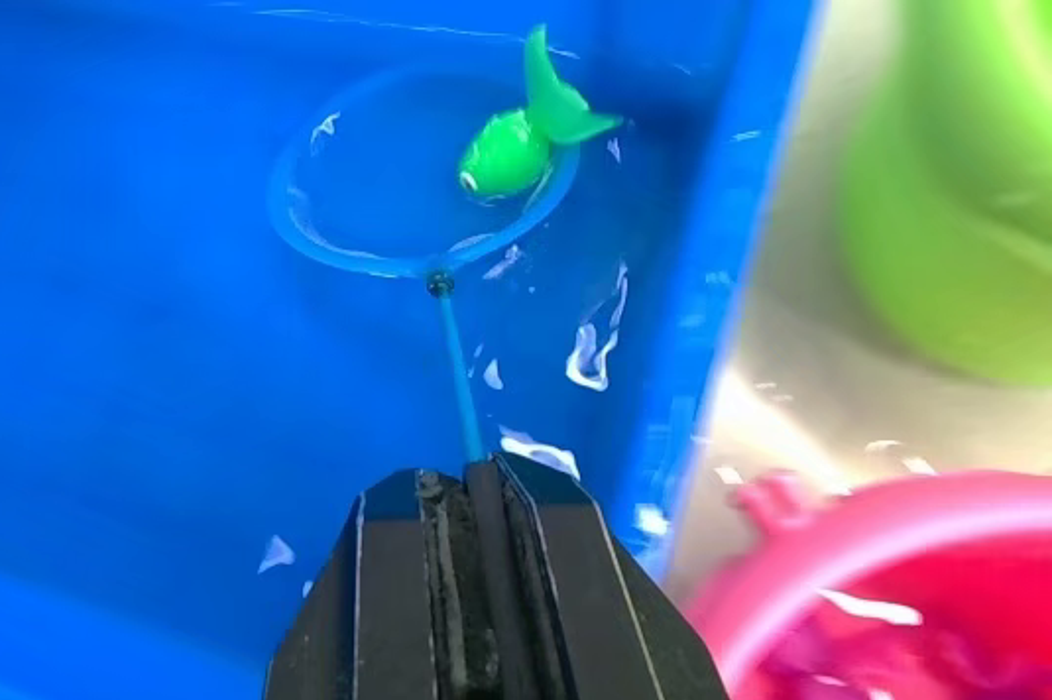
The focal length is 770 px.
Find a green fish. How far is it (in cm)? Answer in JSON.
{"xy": [520, 134], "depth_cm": 16.8}
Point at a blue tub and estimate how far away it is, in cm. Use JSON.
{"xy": [91, 394], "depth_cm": 20.1}
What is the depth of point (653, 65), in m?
0.168
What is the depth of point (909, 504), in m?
0.117
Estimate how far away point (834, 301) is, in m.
0.191
